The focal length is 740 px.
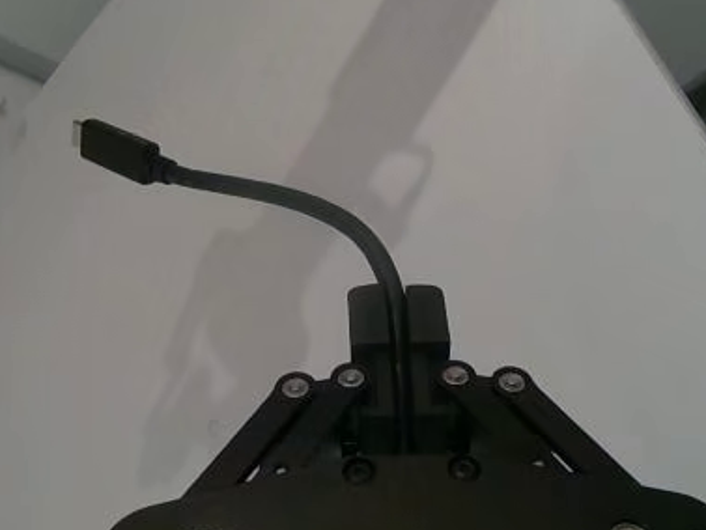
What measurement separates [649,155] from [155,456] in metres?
0.300

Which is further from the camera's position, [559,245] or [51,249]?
[51,249]

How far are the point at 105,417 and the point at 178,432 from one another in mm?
86

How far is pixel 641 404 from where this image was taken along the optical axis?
0.228m

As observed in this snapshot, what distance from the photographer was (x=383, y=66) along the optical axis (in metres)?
0.371

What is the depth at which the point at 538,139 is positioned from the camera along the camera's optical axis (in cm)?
28.6

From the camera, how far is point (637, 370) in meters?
0.232

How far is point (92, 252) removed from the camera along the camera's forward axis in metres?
0.556

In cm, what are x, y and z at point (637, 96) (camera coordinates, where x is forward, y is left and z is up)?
(25.9, -10.3, 6.1)

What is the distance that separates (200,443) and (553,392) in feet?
0.666

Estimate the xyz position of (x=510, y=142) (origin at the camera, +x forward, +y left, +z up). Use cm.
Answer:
(29.6, -6.4, 5.0)

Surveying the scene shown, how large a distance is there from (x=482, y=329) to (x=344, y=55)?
192 mm

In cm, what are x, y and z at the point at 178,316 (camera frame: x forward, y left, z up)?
(43.9, 10.3, -3.0)

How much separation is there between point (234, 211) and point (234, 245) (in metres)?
0.023

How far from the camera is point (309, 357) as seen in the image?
13.56 inches

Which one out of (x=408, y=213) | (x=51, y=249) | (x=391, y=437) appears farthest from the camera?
(x=51, y=249)

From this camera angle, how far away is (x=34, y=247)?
65.0 centimetres

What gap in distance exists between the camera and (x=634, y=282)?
24.2 centimetres

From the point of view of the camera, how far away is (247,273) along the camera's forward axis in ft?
1.321

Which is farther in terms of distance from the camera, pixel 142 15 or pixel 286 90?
pixel 142 15

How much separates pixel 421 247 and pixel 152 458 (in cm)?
20.5

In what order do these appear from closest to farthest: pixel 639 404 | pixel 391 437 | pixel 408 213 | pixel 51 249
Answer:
1. pixel 391 437
2. pixel 639 404
3. pixel 408 213
4. pixel 51 249
